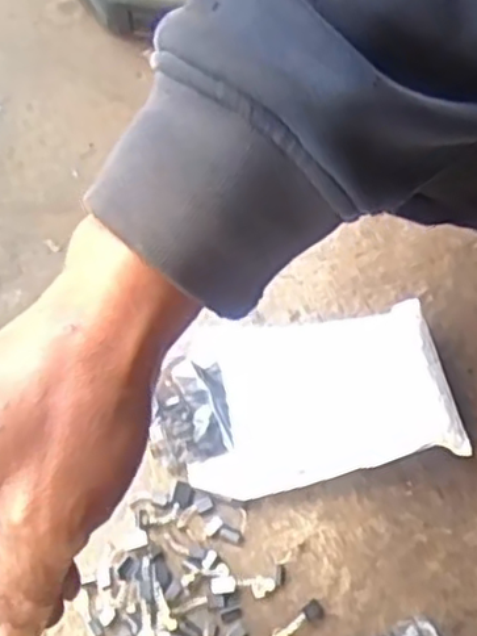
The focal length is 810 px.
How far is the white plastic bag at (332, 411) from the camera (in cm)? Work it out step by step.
Edges: (152, 429), (444, 370)
Real size ~ 22.3 cm
Apparent size = sqrt((444 - 152)**2 + (429 - 370)**2) = 298 px
Distance = focal length * real size / apparent size = 810 * 22.3 / 298 = 60.6 cm
